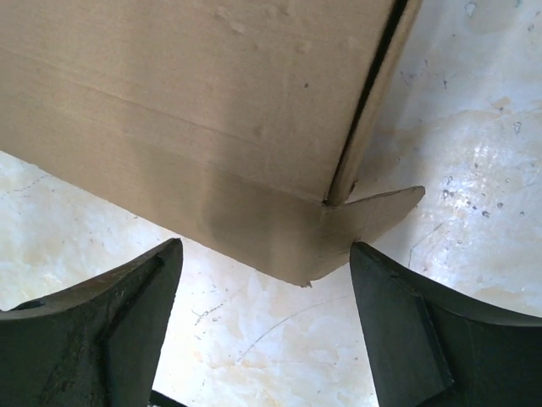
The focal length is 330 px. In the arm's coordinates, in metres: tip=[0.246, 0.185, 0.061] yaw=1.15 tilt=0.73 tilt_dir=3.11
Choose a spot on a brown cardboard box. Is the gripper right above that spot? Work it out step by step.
Brown cardboard box: pixel (277, 106)
Going straight down, the gripper lands at: (292, 223)
Gap right in the image ≈ 0.011 m (measured parallel to the ground, though from here the point appears left of the landing spot)
Gap up in the image ≈ 0.061 m
Image right, in the arm's axes = (cos(yaw), sin(yaw)) = (cos(1.15), sin(1.15)) = (0.408, 0.913)
Image up, in the arm's axes = (-sin(yaw), cos(yaw)) = (-0.913, 0.408)
Move = gap right * image right + gap up * image up = 0.011 * (0.408, 0.913) + 0.061 * (-0.913, 0.408) = (-0.051, 0.035) m
New position = tip + move = (0.246, 0.185) + (-0.051, 0.035) = (0.195, 0.220) m
Distance to move = sqrt((-0.051)^2 + 0.035^2) = 0.062 m
Lined up (within 0.02 m)? 0.062 >= 0.02, so no
